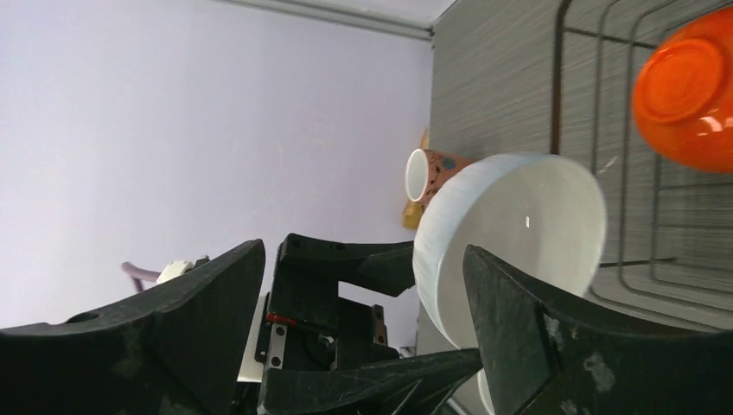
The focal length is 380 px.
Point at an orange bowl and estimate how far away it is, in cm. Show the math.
Pixel: (683, 88)
Edge pixels: (682, 28), (682, 164)
Apparent size = 164 - 28 = 136 px
Physical size ~ 9.1 cm
Distance from the camera = focal length * physical size / apparent size = 380 * 9.1 / 136 = 25.4 cm
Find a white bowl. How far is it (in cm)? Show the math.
Pixel: (520, 207)
Edge pixels: (416, 283), (601, 193)
Apparent size = sqrt((601 - 416)**2 + (283 - 193)**2) = 206 px
Physical size ~ 11.1 cm
Distance from the camera = focal length * physical size / apparent size = 380 * 11.1 / 206 = 20.5 cm
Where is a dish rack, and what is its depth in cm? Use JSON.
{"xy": [663, 281], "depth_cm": 31.8}
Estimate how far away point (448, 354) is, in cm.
20.2
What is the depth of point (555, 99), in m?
0.45
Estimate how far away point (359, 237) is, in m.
0.83
